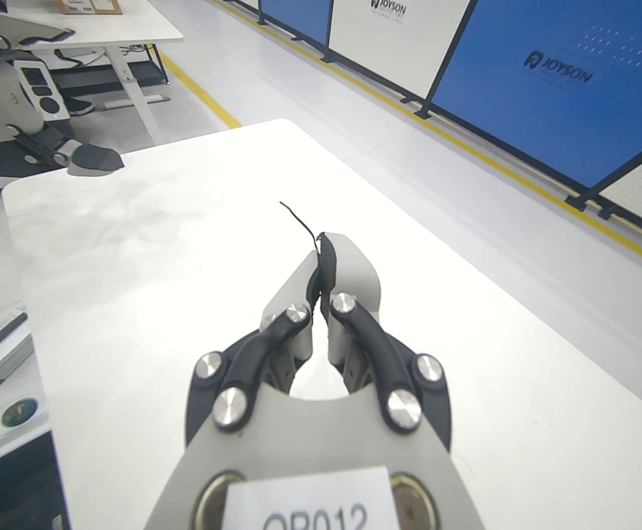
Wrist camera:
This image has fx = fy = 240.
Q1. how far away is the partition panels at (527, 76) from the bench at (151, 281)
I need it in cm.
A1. 236.4cm

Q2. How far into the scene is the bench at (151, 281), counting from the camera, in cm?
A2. It's roughly 32.7cm from the lens.

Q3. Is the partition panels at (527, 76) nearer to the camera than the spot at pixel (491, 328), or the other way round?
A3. I'd say the spot at pixel (491, 328).

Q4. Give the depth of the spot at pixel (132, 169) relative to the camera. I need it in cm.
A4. It's 44.0cm away.

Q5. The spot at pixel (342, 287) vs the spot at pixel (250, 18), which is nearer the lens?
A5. It's the spot at pixel (342, 287).

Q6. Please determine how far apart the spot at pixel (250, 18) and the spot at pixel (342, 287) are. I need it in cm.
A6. They're about 421.9cm apart.

